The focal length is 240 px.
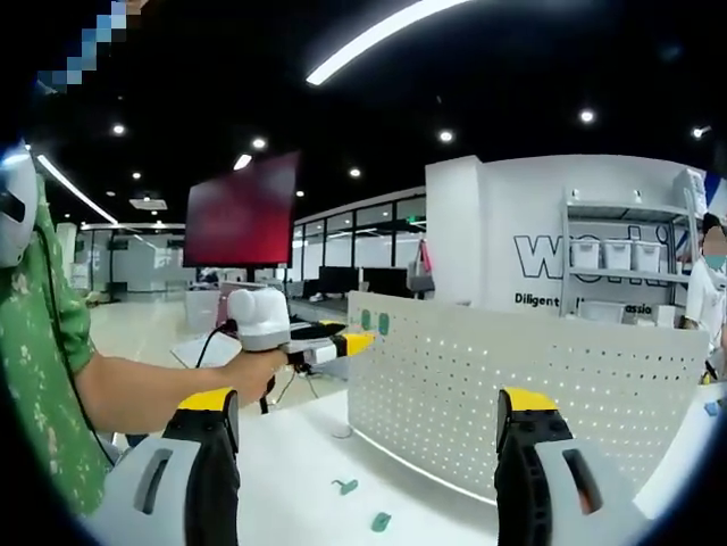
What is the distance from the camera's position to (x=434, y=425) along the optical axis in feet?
1.215

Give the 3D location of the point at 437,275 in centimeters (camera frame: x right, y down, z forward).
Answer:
(83.0, -6.7, 274.2)

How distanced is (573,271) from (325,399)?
201.2 cm

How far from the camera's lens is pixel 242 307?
247mm

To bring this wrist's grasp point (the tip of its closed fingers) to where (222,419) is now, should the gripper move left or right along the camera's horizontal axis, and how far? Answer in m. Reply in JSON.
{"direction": "left", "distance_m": 0.069}

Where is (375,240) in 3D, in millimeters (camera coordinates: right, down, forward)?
(154, -776, 4505)

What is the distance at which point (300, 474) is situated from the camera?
0.363 metres

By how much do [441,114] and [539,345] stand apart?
3.033 metres

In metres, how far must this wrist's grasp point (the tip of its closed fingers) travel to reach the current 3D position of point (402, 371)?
0.328

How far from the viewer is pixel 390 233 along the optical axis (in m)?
4.256

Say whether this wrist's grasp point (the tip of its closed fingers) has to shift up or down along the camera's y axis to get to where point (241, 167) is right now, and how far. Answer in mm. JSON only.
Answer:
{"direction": "up", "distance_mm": 453}

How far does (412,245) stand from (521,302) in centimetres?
208.0

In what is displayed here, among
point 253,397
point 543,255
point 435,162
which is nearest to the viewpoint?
point 253,397

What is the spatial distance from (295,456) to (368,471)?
167 mm

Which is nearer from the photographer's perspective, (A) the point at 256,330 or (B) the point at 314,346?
(A) the point at 256,330

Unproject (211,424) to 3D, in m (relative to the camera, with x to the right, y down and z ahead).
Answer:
(-0.060, 0.055, 0.066)

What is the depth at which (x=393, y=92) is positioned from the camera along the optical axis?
79.35 inches

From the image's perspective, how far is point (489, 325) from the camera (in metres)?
0.310

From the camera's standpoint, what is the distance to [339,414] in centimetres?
62.1

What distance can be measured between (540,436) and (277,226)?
2.277ft

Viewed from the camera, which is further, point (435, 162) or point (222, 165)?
point (222, 165)

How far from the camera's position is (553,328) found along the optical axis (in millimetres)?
238

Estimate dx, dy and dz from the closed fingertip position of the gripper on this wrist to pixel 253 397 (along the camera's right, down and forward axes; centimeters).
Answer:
(-15.4, 9.0, 12.5)

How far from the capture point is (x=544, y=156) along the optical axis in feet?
6.256

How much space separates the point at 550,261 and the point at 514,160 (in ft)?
4.111

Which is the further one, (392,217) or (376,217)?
(376,217)

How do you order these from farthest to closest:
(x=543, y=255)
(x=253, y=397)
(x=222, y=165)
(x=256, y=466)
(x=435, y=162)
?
(x=222, y=165)
(x=435, y=162)
(x=543, y=255)
(x=256, y=466)
(x=253, y=397)
